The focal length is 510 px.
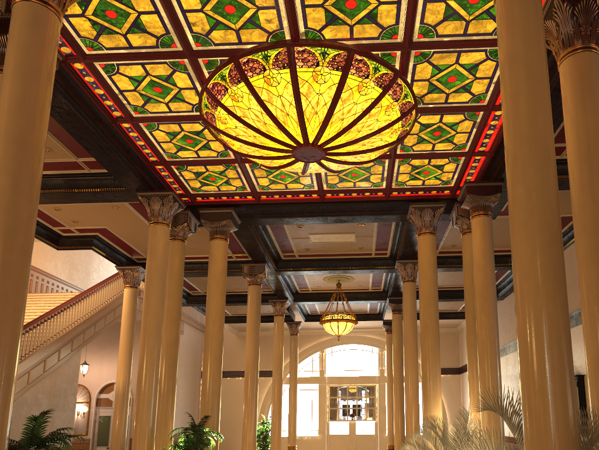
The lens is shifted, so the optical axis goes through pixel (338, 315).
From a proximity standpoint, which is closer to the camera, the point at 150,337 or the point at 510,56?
the point at 510,56

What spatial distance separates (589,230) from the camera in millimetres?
4409

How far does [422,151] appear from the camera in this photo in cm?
814

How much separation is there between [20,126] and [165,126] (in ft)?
12.2

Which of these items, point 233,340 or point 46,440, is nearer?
point 46,440

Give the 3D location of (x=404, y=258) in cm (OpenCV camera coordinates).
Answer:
(160, -144, 1269)

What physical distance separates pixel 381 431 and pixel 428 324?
1627 cm

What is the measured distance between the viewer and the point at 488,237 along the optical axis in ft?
27.9

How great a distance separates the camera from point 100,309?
1542cm

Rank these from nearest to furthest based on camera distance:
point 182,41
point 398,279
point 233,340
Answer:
point 182,41 < point 398,279 < point 233,340

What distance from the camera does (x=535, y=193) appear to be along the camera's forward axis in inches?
141

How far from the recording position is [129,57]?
590 centimetres

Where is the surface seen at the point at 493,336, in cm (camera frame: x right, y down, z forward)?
(248, 33, 819)

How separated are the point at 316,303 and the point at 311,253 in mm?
4594

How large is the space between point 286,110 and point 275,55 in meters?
0.66

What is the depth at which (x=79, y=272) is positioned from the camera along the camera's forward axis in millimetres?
21331

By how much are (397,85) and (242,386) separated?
2085 centimetres

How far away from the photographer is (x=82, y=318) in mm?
14478

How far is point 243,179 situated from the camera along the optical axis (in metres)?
9.01

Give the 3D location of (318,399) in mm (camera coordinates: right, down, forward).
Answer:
(-975, 4091, 24945)

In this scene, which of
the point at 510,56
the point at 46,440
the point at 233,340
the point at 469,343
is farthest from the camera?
the point at 233,340

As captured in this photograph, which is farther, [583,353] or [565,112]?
[583,353]

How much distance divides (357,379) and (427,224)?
641 inches
